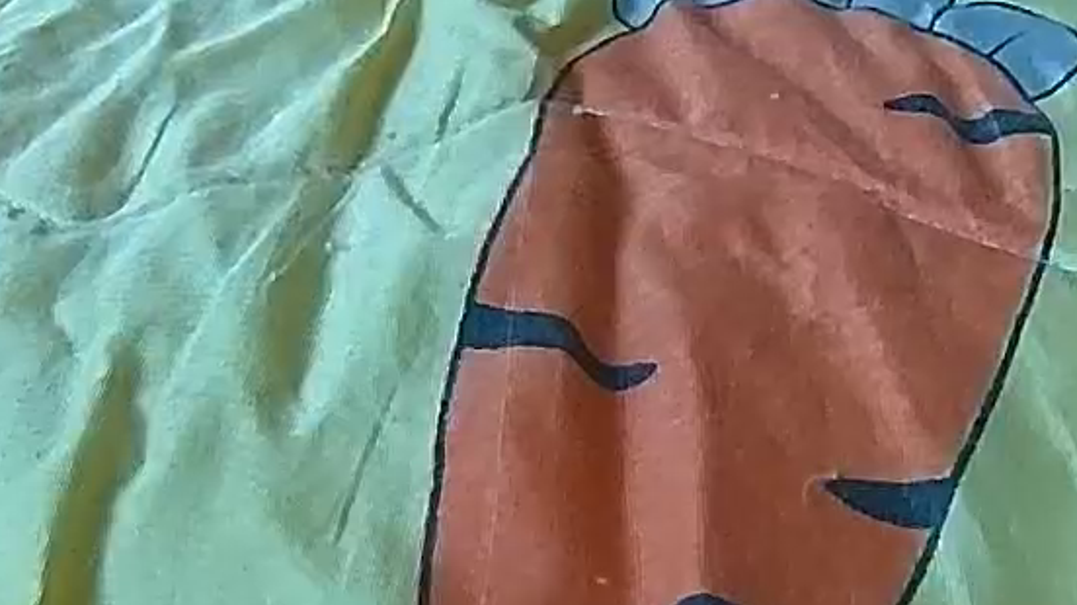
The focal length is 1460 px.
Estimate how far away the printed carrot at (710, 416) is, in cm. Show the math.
Actual size ≈ 7.2 cm
Edge pixels: (460, 314), (948, 513)
Size in the image = √((948 - 460)² + (513 - 314)²) = 527 px
Depth = focal length · actual size / size in the image = 1460 · 7.2 / 527 = 19.9 cm
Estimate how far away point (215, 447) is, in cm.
18.2
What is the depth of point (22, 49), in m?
0.274
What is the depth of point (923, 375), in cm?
19.6
